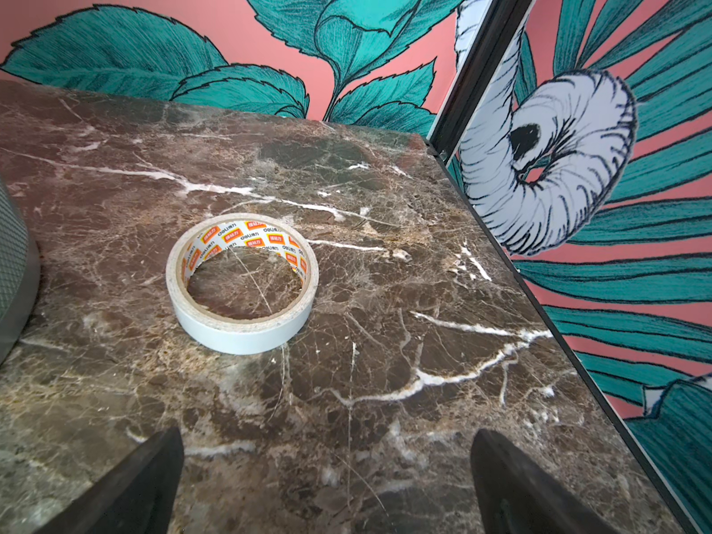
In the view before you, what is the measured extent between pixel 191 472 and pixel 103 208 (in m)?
0.188

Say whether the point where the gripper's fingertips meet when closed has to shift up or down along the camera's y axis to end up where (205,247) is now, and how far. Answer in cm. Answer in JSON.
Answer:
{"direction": "up", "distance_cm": 6.5}

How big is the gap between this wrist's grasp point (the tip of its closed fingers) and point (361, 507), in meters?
0.073

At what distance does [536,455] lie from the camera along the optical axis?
184 millimetres

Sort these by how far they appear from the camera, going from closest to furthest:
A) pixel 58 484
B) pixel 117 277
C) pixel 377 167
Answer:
pixel 58 484 < pixel 117 277 < pixel 377 167

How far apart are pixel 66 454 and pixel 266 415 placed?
0.289ft

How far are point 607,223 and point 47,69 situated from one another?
1.922 ft

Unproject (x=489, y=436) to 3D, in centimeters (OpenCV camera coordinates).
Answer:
(3.6, 4.3, 8.5)

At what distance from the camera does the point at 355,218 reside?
0.913 feet

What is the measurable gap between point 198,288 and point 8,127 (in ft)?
0.774

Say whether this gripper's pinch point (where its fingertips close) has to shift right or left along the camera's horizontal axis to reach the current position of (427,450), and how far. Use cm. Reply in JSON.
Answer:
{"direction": "right", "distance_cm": 5.0}

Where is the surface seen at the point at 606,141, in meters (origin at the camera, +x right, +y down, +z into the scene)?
(0.220, -0.104, 0.296)

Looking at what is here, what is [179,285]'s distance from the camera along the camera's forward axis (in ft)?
0.519

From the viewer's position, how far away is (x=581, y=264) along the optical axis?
0.310 m

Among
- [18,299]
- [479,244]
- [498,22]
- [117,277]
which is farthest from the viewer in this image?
[498,22]

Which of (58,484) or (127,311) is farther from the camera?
(127,311)

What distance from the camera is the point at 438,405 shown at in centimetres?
18.6

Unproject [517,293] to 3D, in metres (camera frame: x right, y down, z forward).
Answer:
(0.135, 0.022, 0.272)

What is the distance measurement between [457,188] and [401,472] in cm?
29.3

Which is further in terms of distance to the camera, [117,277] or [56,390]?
[117,277]

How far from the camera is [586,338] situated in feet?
1.000

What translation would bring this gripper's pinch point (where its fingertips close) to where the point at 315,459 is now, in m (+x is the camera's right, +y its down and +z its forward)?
(-0.010, 0.038, 0.055)

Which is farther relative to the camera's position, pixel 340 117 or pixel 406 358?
pixel 340 117

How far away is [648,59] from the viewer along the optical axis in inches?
10.69

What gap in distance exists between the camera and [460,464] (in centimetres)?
16.7

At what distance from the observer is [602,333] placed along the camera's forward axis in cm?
29.3

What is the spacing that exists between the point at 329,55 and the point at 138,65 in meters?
0.223
